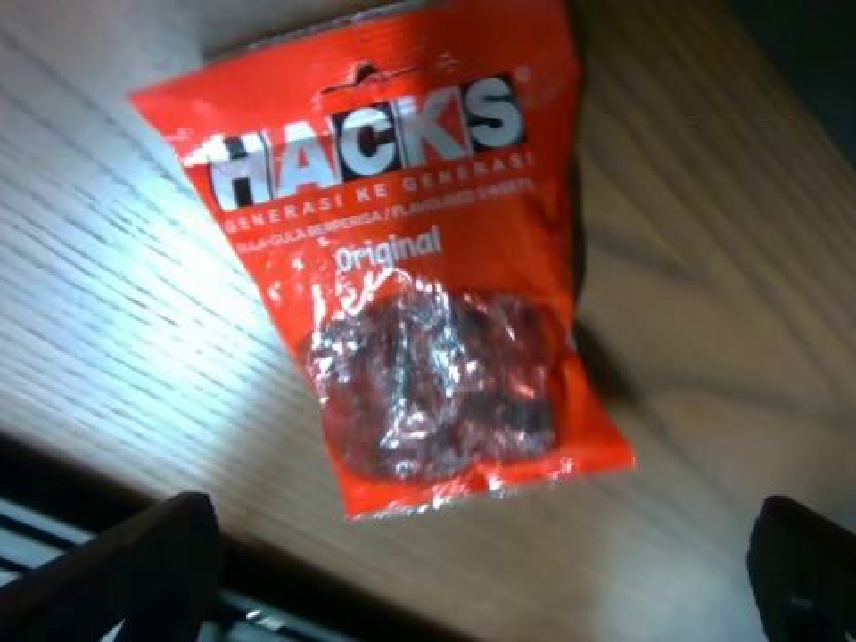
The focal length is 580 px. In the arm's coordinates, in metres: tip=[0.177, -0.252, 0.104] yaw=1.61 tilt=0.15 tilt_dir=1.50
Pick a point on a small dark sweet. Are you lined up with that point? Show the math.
Small dark sweet: at (428, 366)
Where the gripper would land: (435, 309)
Gap right in the picture ≈ -0.003 m
Gap up in the picture ≈ -0.018 m
Picture right, in the arm's axes = (cos(yaw), sin(yaw)) = (cos(1.61), sin(1.61)) = (-0.039, 0.999)
Picture up, in the arm's axes = (-sin(yaw), cos(yaw)) = (-0.999, -0.039)
Move = gap right × picture right + gap up × picture up = -0.003 × (-0.039, 0.999) + (-0.018) × (-0.999, -0.039) = (0.018, -0.002) m
New position = tip + move = (0.177, -0.252) + (0.018, -0.002) = (0.195, -0.254) m
Length of the move = √(0.018² + (-0.002)²) = 0.018 m
Lined up (within 0.02 m)? 0.018 < 0.02, so yes
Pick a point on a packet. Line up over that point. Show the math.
Packet: at (370, 139)
Where the gripper would land: (435, 309)
Gap right in the picture ≈ -0.015 m
Gap up in the picture ≈ 0.047 m
Picture right, in the arm's axes = (cos(yaw), sin(yaw)) = (cos(1.61), sin(1.61)) = (-0.039, 0.999)
Picture up, in the arm's axes = (-sin(yaw), cos(yaw)) = (-0.999, -0.039)
Move = gap right × picture right + gap up × picture up = -0.015 × (-0.039, 0.999) + 0.047 × (-0.999, -0.039) = (-0.046, -0.017) m
New position = tip + move = (0.177, -0.252) + (-0.046, -0.017) = (0.131, -0.269) m
Length of the move = √((-0.046)² + (-0.017)²) = 0.049 m
Lined up to begin with (within 0.02 m)? 0.049 ≥ 0.02, so no
